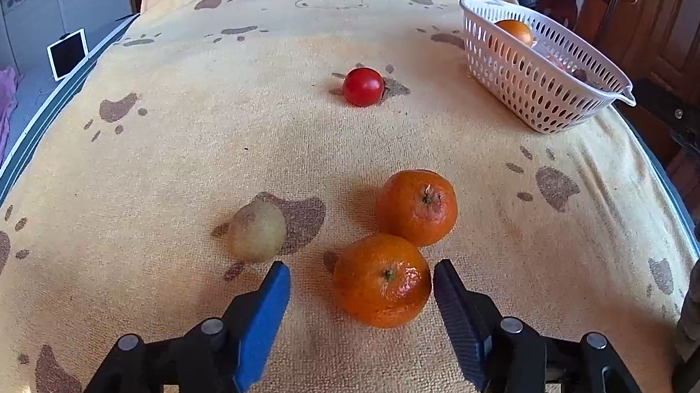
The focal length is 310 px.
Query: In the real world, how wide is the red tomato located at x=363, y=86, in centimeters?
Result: 3.1 cm.
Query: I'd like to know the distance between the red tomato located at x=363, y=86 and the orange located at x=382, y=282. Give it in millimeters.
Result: 148 mm.
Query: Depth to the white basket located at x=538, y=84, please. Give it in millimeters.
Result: 191 mm.
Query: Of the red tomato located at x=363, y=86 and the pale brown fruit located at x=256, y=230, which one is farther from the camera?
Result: The red tomato.
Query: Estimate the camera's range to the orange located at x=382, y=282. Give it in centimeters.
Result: 10.9 cm.
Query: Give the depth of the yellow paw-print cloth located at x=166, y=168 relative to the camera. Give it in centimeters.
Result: 16.8 cm.
